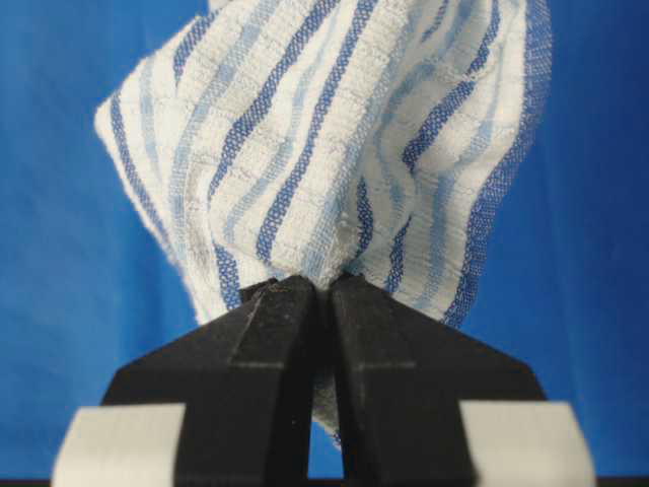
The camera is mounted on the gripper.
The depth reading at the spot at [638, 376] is 434 mm.
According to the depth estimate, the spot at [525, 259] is 442 mm from the camera.
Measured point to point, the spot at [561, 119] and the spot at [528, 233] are 86 mm apart.
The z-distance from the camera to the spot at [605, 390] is 431 mm.
